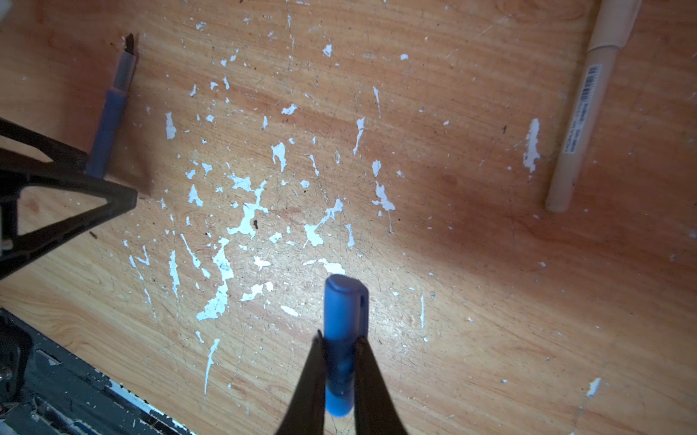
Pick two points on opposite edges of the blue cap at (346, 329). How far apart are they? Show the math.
Real size ≈ 5.1 cm
Edge pixels: (346, 276), (346, 414)
Apparent size = 414 - 276 = 138 px
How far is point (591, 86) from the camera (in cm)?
12.7
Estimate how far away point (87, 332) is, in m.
0.231
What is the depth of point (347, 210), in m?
0.169
